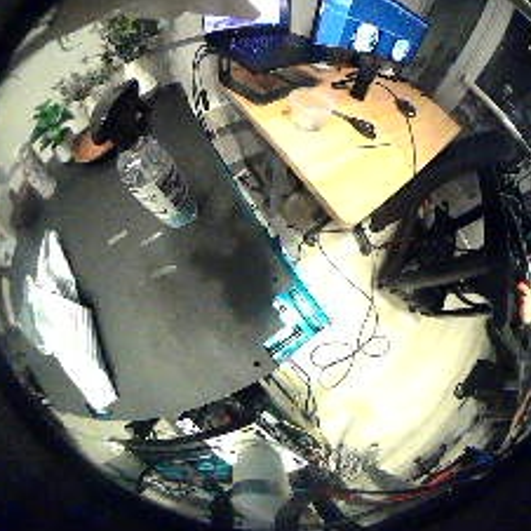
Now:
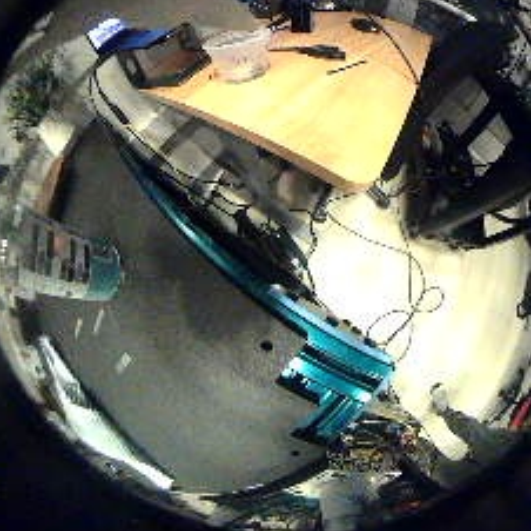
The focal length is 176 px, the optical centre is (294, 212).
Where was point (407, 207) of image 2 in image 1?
[384, 262]
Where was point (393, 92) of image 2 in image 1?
[395, 174]
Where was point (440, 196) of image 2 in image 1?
[414, 261]
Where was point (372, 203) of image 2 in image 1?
[357, 246]
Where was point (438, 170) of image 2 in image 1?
[420, 240]
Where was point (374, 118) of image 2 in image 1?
[371, 189]
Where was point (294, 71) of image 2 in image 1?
[338, 135]
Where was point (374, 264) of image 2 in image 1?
[339, 296]
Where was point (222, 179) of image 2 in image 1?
[243, 176]
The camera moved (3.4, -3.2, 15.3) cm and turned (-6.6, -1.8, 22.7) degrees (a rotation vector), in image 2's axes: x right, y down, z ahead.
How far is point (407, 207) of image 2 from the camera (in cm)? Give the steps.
Same point in image 1: (384, 262)
Lens distortion: too large to triangulate
Estimated depth ≈ 98.2 cm
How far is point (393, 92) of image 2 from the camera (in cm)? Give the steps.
Same point in image 1: (395, 174)
Lens distortion: too large to triangulate
Estimated depth ≈ 24.7 cm
